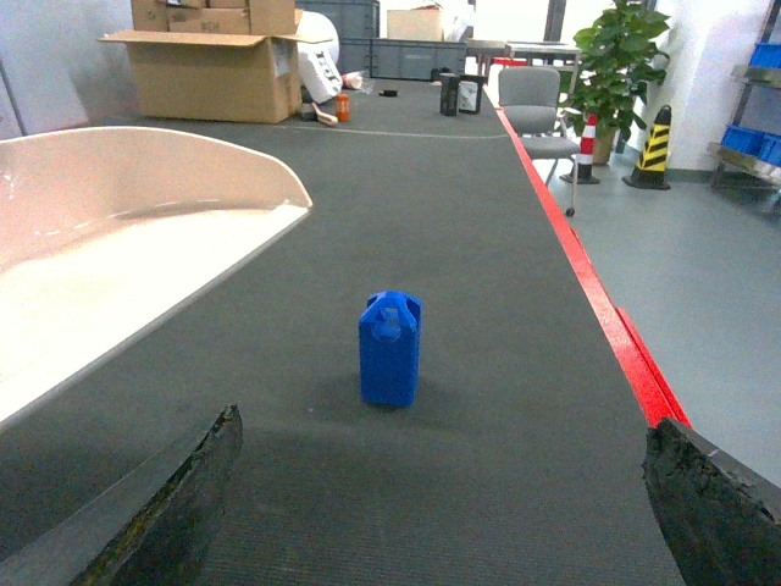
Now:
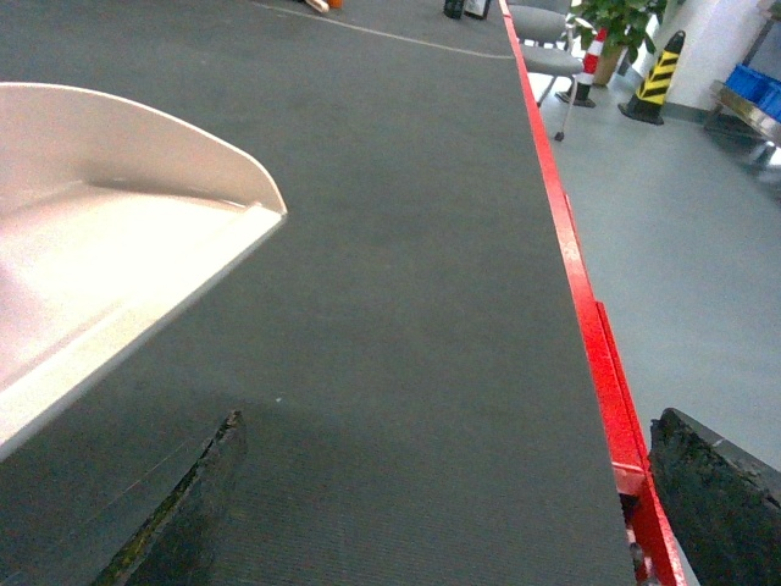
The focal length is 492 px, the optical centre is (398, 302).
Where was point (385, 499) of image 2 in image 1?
[422, 485]
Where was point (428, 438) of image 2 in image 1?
[461, 430]
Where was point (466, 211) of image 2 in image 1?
[478, 251]
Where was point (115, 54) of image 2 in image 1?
hidden
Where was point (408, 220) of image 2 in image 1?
[423, 262]
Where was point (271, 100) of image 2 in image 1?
hidden
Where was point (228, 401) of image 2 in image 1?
[263, 413]
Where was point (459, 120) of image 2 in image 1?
[463, 185]
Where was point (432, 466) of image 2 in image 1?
[468, 454]
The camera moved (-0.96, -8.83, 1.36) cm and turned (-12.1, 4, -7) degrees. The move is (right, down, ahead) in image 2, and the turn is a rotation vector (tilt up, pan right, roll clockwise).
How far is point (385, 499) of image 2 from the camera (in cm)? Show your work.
Same point in image 1: (422, 485)
Lens distortion: small
Corrected for the turn = (422, 485) rotated by (12.1, -4, 7) degrees = (372, 373)
Disparity in y = 373 − 499 = -126 px
Pixels from centre = 373 − 302 = 71 px
Depth = (focal length × move down − pixels from centre × move ahead) / disparity = (492 × (-8.83) − 71 × 1.36) / (-126) = (-4344.36 − 96.56) / (-126) = -4440.92 / (-126) = 35.2 cm
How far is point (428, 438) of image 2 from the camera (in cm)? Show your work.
Same point in image 1: (461, 430)
Lens distortion: small
Corrected for the turn = (461, 430) rotated by (12.1, -4, 7) degrees = (416, 327)
Disparity in y = 327 − 438 = -111 px
Pixels from centre = 327 − 302 = 25 px
Depth = (focal length × move down − pixels from centre × move ahead) / disparity = (492 × (-8.83) − 25 × 1.36) / (-111) = (-4344.36 − 34) / (-111) = -4378.36 / (-111) = 39.4 cm
